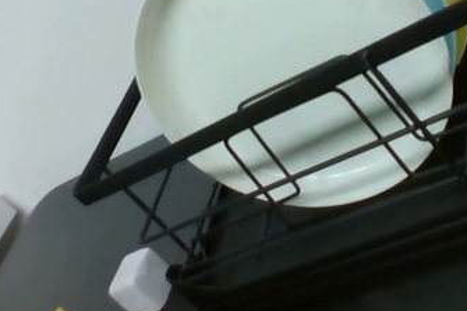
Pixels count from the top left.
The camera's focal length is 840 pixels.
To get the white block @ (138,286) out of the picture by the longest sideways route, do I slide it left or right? right
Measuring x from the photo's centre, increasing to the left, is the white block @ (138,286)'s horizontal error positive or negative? positive
